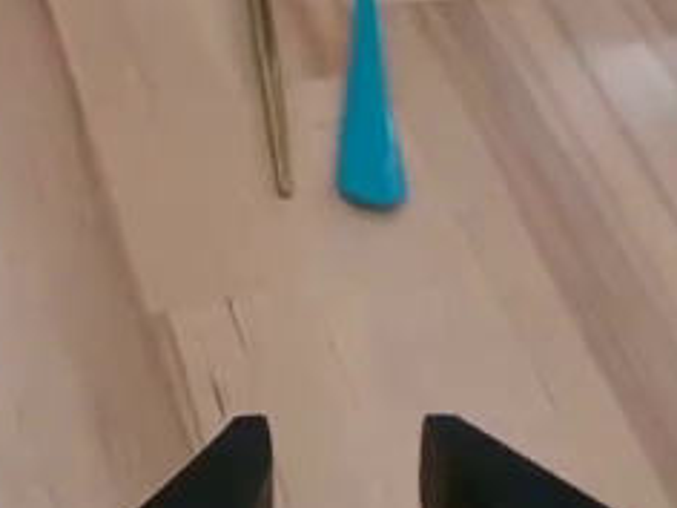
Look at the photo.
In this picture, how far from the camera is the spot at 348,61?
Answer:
293mm.
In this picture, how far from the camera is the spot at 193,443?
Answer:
215mm.
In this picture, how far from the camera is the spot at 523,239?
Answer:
271mm.
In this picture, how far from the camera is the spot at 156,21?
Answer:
284mm.
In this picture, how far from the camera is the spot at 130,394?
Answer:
218mm.
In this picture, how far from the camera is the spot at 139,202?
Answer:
247mm.
